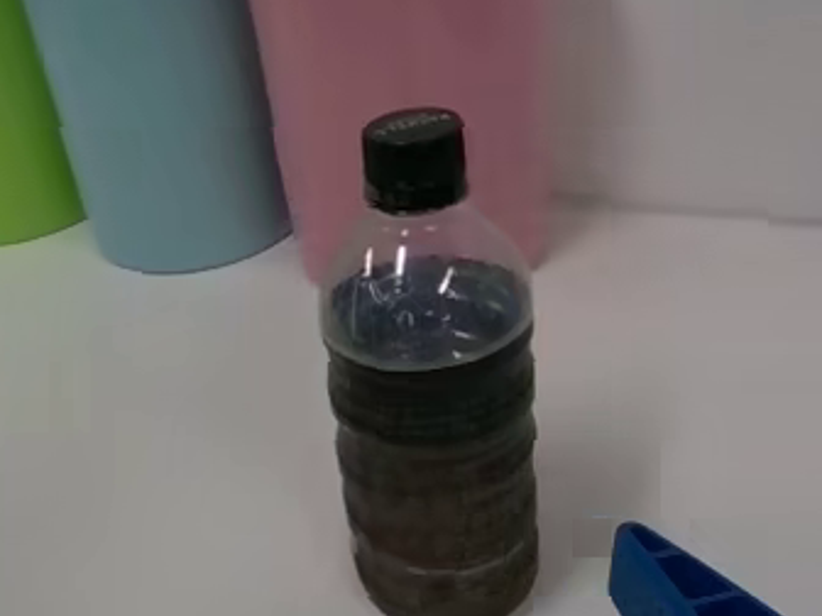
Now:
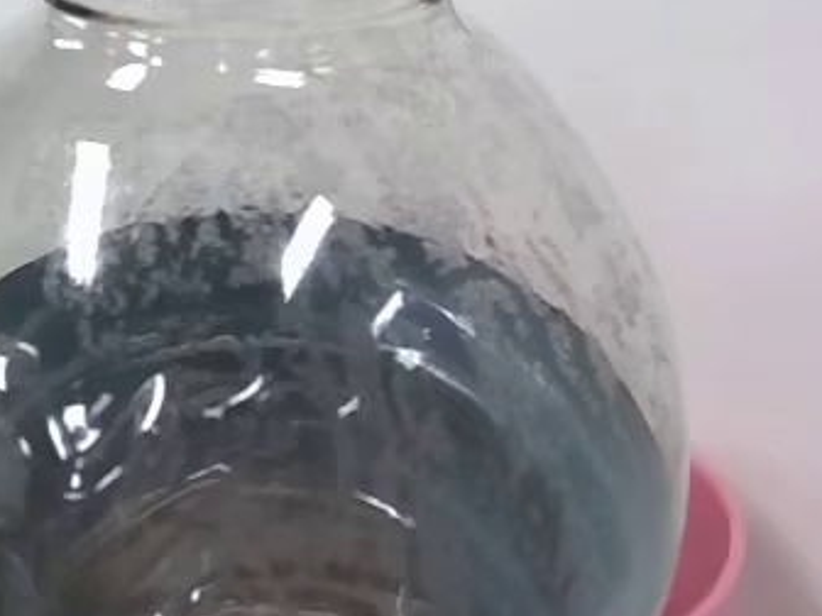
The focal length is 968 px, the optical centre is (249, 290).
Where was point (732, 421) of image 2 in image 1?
out of view
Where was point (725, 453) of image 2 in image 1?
out of view
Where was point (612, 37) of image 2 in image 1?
out of view
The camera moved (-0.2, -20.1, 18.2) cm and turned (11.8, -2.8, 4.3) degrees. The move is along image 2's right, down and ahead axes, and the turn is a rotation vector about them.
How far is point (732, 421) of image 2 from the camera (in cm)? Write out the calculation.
In image 1: out of view, so can't triangulate
Depth by eye ≈ 36.2 cm
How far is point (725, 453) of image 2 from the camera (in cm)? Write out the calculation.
In image 1: out of view, so can't triangulate
Depth by eye ≈ 36.8 cm
